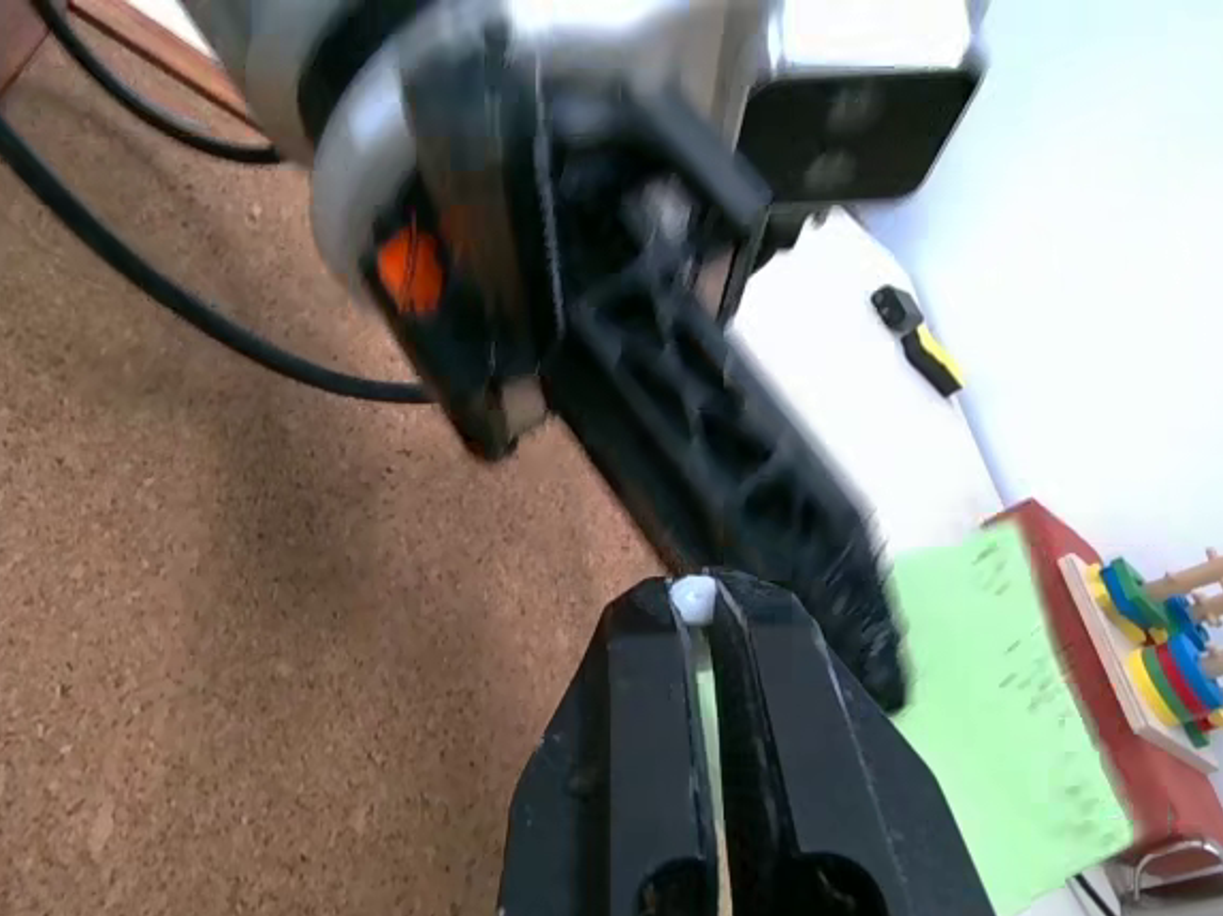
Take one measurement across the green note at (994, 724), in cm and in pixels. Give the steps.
Actual size: about 6.0 cm
Endpoints: (928, 550), (1057, 887)
Size in pixels = sqrt((1057 - 928)^2 + (887 - 550)^2) = 361 px
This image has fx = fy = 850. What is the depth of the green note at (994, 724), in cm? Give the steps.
Depth = focal length * actual size / size in pixels = 850 * 6.0 / 361 = 14.1 cm
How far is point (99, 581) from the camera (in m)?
0.16
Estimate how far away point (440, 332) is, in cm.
12.4
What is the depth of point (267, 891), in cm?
15.6
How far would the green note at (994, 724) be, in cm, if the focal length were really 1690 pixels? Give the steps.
Depth = focal length * actual size / size in pixels = 1690 * 6.0 / 361 = 28.1 cm
